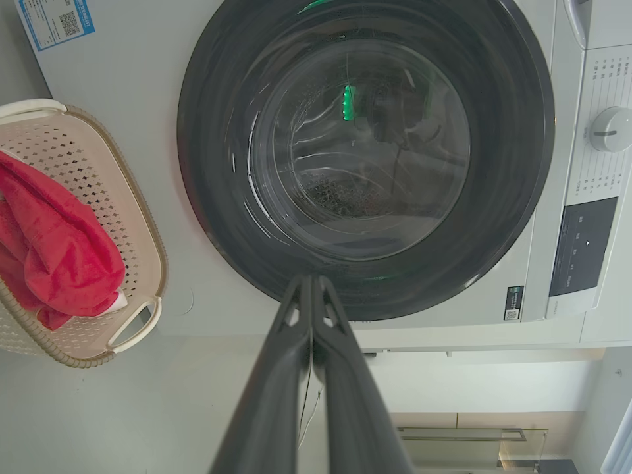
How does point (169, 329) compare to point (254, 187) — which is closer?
point (254, 187)

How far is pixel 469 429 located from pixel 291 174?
405.6 cm

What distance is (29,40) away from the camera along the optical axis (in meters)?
0.428

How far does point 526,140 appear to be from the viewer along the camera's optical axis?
380mm

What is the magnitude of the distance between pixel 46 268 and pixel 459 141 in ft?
1.721

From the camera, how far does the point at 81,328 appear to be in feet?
1.383

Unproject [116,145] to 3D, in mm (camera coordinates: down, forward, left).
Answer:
(-123, 437, 268)

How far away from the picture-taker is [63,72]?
438mm

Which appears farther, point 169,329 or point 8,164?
point 169,329

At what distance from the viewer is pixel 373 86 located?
1.454 feet

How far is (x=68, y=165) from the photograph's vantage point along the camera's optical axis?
1.353 feet

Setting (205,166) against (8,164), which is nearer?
(8,164)

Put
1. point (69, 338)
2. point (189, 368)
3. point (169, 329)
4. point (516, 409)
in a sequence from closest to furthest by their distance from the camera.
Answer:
point (69, 338) → point (169, 329) → point (189, 368) → point (516, 409)

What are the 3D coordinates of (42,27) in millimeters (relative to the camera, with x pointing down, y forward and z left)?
(-278, 422, 363)

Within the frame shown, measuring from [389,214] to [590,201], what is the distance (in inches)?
10.38

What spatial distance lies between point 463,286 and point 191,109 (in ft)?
1.412

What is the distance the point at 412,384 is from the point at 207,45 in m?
3.595

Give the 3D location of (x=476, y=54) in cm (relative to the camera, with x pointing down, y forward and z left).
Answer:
(-20.4, 36.3, -17.9)

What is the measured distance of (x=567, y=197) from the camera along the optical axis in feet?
1.391

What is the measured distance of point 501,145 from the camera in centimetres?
39.3

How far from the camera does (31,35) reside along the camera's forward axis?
0.426 m

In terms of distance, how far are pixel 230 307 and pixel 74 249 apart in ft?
0.819

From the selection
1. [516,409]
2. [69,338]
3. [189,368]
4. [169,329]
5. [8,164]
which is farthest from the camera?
[516,409]
